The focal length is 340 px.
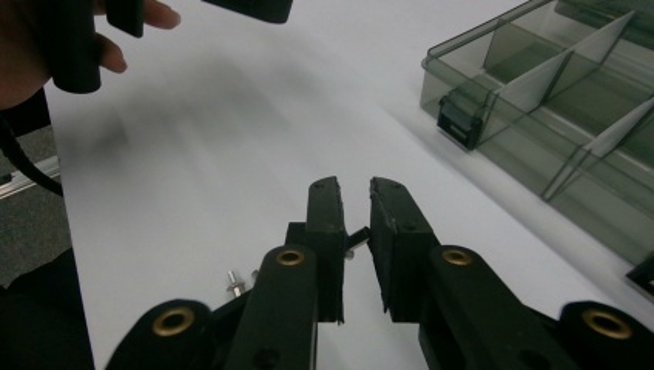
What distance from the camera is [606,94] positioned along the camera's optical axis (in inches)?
7.19

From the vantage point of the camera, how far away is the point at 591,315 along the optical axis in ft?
0.187

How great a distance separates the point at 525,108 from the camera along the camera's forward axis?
0.684ft

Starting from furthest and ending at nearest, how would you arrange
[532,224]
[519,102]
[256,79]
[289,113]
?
[256,79] → [289,113] → [519,102] → [532,224]

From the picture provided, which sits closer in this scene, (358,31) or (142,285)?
(142,285)

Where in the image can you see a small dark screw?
(355, 235)

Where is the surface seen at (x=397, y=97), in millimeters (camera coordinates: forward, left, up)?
(235, -50, 61)

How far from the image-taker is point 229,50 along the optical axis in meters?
0.288

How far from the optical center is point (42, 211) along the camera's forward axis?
102.0 cm

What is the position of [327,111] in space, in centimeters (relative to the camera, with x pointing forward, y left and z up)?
(23.2, -0.1, 5.0)

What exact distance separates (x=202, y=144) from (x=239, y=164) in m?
0.034

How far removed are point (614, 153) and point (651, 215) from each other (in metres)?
0.076

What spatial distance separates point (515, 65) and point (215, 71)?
0.727 feet

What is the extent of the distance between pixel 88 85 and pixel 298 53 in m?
0.151

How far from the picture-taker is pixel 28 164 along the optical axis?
29.3cm

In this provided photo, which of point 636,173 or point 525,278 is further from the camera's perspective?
point 636,173

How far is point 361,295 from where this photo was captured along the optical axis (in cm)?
15.6

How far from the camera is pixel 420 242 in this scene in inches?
2.93
